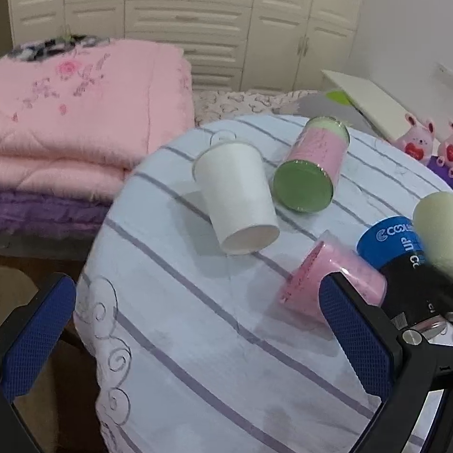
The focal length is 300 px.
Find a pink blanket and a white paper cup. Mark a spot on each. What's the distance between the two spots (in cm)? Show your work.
Pink blanket: at (64, 124), depth ≈ 69.3 cm
White paper cup: at (229, 174), depth ≈ 25.1 cm
Offset across the image ≈ 39.6 cm
Depth offset = 69.3 - 25.1 = 44.2 cm
Distance = √(offset across the image² + depth offset²) = √(39.6² + 44.2²) = 59.3 cm
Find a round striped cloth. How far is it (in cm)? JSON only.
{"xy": [226, 394], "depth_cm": 16.5}
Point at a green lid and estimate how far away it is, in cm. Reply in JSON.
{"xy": [303, 187], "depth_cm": 28.6}
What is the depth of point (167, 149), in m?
0.369
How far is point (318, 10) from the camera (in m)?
1.571
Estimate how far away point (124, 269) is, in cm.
23.8
